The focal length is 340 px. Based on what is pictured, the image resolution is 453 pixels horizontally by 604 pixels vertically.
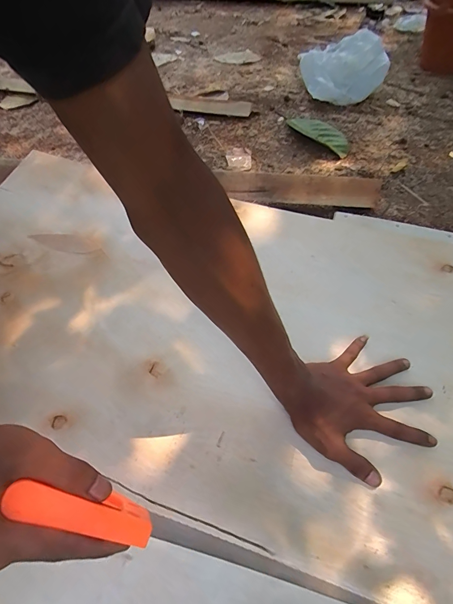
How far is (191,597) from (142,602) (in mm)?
51

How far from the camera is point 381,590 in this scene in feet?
1.052

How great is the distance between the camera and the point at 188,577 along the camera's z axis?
339mm

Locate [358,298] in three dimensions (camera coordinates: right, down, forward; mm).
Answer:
(203, -6, 518)

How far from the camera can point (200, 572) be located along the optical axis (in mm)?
340

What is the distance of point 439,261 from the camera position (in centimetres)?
54.3

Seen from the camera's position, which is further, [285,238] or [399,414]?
[285,238]

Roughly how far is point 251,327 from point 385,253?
0.363m

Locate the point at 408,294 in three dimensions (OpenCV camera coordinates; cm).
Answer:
(27.6, -1.2, 51.3)

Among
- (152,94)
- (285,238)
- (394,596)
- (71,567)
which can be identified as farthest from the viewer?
(285,238)

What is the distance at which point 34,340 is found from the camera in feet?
1.660

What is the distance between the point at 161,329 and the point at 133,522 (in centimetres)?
28.9

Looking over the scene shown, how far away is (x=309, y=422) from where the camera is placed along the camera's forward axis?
1.218ft

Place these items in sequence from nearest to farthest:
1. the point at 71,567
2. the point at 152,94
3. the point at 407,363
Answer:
the point at 152,94
the point at 71,567
the point at 407,363

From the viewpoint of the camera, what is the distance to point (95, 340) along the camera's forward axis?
1.650 ft

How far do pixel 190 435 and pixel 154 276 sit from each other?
26.2 cm

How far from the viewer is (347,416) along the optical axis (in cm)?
38.6

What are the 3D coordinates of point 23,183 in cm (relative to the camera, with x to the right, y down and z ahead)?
(-40.9, -23.8, 67.8)

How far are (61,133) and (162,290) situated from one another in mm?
735

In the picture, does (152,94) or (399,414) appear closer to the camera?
(152,94)

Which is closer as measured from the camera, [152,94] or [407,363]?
[152,94]

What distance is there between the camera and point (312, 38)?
130.8 centimetres

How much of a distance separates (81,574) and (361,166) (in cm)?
89.6
